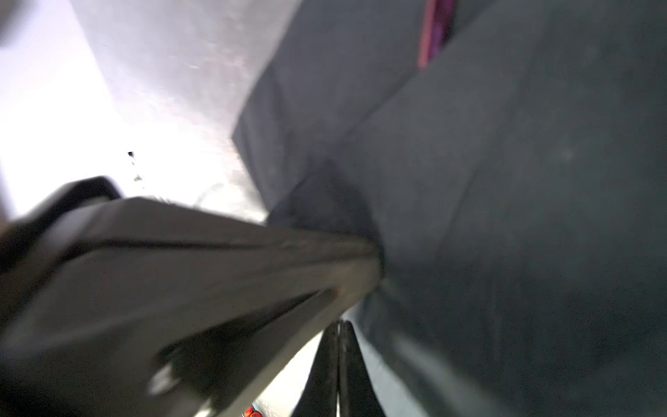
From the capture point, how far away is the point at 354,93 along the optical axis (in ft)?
0.221

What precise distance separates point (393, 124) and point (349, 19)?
0.028m

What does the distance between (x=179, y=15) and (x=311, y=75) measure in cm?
10.9

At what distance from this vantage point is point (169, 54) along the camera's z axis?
156 millimetres

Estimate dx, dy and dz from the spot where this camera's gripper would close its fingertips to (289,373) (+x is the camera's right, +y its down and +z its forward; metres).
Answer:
(-0.048, 0.114, 0.143)

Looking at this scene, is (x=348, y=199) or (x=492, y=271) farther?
(x=348, y=199)

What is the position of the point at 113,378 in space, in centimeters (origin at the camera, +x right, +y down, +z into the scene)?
(-4.4, 3.2, 4.6)

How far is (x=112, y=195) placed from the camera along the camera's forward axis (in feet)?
0.303

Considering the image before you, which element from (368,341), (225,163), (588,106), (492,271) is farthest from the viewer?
(225,163)

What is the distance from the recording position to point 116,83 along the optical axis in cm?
32.2

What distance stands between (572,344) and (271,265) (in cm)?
7.2

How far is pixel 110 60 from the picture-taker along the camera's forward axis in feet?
0.972

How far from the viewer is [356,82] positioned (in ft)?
0.216

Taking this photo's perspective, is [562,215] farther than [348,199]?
No

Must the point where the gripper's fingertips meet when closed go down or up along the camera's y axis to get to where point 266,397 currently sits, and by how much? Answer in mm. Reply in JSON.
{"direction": "down", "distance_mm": 244}

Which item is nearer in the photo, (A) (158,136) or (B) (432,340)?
(B) (432,340)

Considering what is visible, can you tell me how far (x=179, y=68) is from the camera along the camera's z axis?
6.06 inches

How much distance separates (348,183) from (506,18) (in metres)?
0.054

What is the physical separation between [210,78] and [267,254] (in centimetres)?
11.3

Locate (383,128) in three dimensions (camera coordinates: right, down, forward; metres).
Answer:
(0.013, -0.019, 0.065)

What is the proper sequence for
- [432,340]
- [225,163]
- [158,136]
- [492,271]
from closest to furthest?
[492,271], [432,340], [225,163], [158,136]

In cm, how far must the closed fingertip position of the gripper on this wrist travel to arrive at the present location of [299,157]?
6.8

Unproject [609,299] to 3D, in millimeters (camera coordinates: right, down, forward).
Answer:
(52, 18, 45)

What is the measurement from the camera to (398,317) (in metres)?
0.090

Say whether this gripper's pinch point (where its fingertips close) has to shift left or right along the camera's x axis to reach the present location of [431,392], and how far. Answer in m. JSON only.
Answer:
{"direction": "right", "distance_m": 0.038}

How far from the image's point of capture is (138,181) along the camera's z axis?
0.538 m

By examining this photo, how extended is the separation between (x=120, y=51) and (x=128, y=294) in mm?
314
